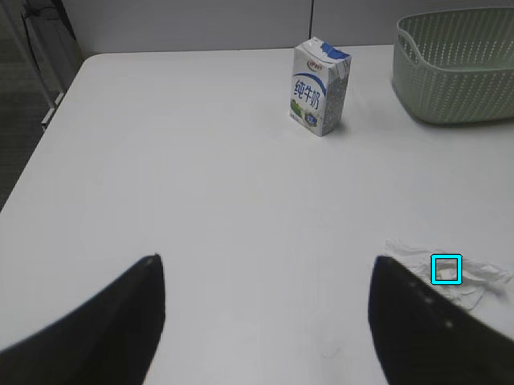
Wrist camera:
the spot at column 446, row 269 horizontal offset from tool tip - Right 17.0 centimeters.
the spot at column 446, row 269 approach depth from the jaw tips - 21.7 centimeters.
